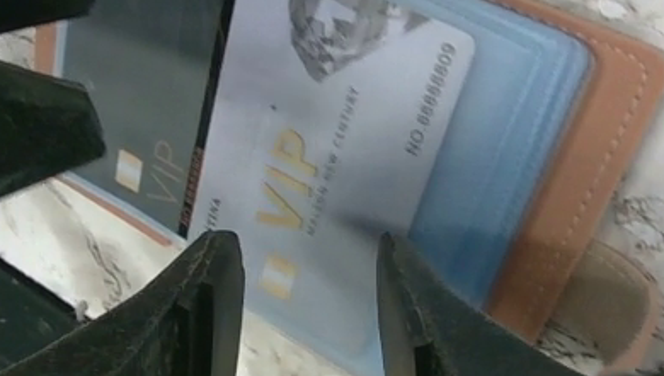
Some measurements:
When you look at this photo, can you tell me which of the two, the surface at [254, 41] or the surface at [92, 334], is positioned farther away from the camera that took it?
the surface at [254, 41]
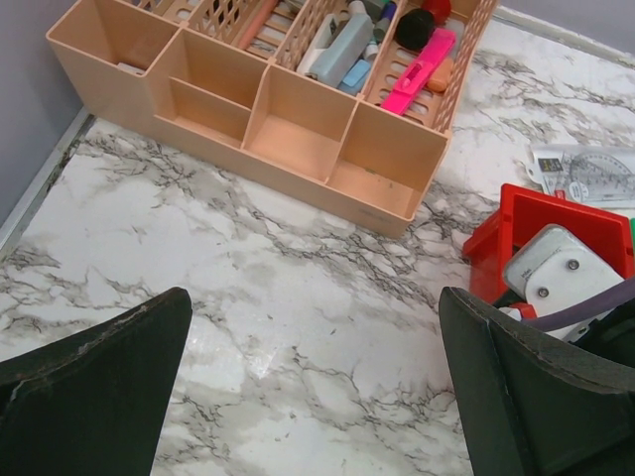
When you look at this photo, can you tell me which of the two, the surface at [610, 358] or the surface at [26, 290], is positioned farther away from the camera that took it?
the surface at [26, 290]
